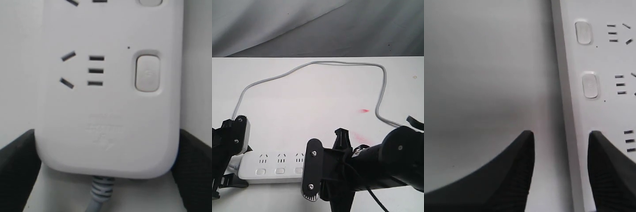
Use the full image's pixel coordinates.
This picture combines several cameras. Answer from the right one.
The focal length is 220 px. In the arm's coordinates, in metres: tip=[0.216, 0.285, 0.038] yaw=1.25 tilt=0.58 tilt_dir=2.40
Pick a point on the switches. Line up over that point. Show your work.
Switches: at (589, 85)
Where the gripper would land: (541, 151)
Error right in the image: about 0.029 m
Error up in the image: about 0.049 m
Image right, in the arm's axes = (cos(yaw), sin(yaw)) = (cos(1.25), sin(1.25)) = (0.315, 0.949)
Image up, in the arm's axes = (-sin(yaw), cos(yaw)) = (-0.949, 0.315)
Move = error right * image right + error up * image up = 0.029 * (0.315, 0.949) + 0.049 * (-0.949, 0.315) = (-0.037, 0.043) m
Target = tip + move = (0.216, 0.285) + (-0.037, 0.043) = (0.179, 0.328) m
Distance to move = sqrt((-0.037)^2 + 0.043^2) = 0.057 m
Already lined up (within 0.02 m)? 0.057 >= 0.02, so no
